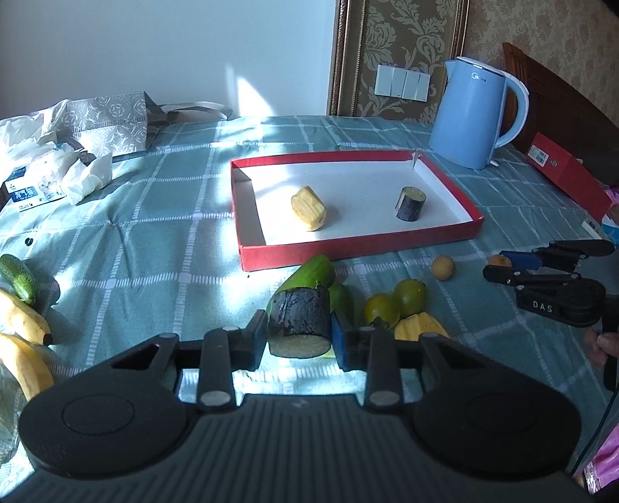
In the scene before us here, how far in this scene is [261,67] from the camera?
675 millimetres

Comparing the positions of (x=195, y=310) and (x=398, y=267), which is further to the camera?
(x=398, y=267)

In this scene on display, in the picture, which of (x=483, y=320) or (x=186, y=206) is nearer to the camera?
(x=483, y=320)

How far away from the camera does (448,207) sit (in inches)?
15.46

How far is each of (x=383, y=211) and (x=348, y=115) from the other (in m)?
0.475

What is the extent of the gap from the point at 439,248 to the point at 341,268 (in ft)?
0.445

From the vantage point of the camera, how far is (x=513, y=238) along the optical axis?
362 millimetres

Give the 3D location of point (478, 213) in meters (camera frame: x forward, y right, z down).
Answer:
(0.335, 0.240, -0.044)

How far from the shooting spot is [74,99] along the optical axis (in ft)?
1.901

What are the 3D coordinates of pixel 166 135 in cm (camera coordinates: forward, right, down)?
(53.4, -28.4, -23.5)

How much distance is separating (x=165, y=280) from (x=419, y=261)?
10.83 inches

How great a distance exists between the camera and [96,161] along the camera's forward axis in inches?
13.81

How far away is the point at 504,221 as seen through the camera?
0.391 meters

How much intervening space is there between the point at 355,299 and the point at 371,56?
66.7 centimetres

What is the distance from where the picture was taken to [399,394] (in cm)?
6.1

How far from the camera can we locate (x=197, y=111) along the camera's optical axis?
631mm

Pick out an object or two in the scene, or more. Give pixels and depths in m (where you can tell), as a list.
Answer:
- dark-skinned cut fruit chunk (300, 323): 0.129 m
- small cucumber (17, 279)
- bag (77, 147): 0.416 m
- red tray (360, 242): 0.291 m
- red box (565, 170)

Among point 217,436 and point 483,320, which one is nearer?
point 217,436
